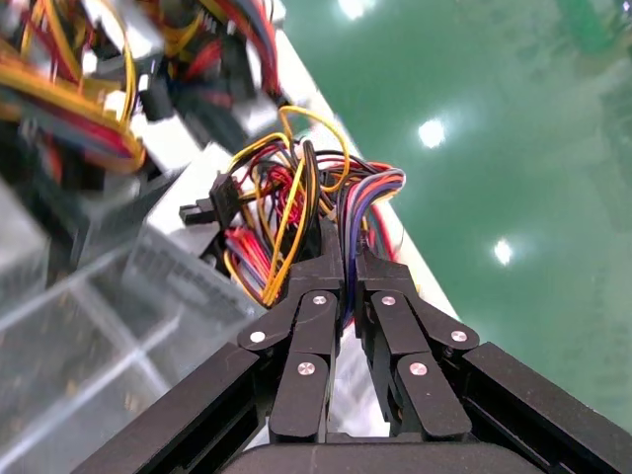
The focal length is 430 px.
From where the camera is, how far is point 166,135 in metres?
0.266

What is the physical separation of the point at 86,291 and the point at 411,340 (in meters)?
0.327

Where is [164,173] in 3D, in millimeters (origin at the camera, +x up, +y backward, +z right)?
(39, -264, -93)

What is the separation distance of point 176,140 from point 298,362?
0.215 m

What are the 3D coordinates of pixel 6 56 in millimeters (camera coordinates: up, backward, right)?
(73, -173, -125)

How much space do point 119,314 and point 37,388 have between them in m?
0.078

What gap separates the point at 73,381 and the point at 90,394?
0.017 m

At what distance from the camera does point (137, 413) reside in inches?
14.12

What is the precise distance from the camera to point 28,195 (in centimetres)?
28.5

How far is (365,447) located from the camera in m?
0.066

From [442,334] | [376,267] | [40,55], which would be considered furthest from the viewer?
[40,55]

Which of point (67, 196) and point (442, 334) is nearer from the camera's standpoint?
point (442, 334)

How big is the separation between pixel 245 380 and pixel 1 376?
31.4cm

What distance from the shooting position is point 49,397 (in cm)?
32.5

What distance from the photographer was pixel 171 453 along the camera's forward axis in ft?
0.245

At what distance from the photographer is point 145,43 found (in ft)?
0.902

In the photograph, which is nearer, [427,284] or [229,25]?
[229,25]

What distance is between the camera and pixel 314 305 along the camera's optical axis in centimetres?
11.5

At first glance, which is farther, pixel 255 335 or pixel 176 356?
pixel 176 356

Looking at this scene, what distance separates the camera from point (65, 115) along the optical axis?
18.5 cm

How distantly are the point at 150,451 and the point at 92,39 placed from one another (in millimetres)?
249

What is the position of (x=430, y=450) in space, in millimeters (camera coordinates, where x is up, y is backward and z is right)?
(-33, -65, 18)

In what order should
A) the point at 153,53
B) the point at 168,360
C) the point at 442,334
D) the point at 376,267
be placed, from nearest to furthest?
the point at 442,334
the point at 376,267
the point at 153,53
the point at 168,360
